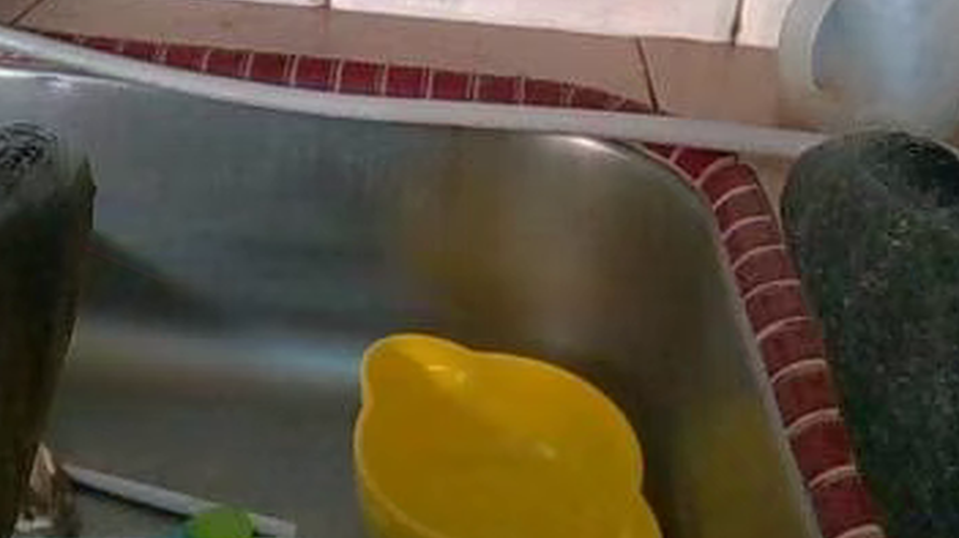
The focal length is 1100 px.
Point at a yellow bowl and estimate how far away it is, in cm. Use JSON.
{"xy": [495, 468], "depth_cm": 42.4}
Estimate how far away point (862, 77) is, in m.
0.40
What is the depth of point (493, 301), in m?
0.47
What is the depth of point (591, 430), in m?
0.42
